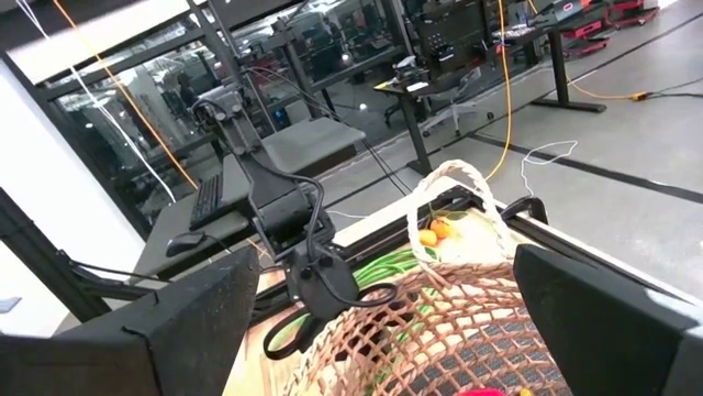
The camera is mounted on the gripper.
How much distance separates the camera from the surface at (620, 149)? Reply in plain English.
Depth: 219.4 centimetres.
Of the two, the surface at (37, 230) and the surface at (325, 366), which is closest to the camera? Reply in plain English.
The surface at (325, 366).
Where along the depth axis is the surface at (316, 163), counting from the camera? Reply in plain English.
Looks like 104.0 centimetres.
Of the surface at (594, 106) and the surface at (179, 37), which lies nearer to the camera? Reply in plain English.
Pretty sure it's the surface at (594, 106).
How far into the scene is the surface at (556, 298), counting from the camera? Reply in plain English.
8.7 centimetres or so.
how far away is the surface at (556, 298) from the surface at (620, 149)
Reply in plain English.
It comes to 265.0 centimetres.
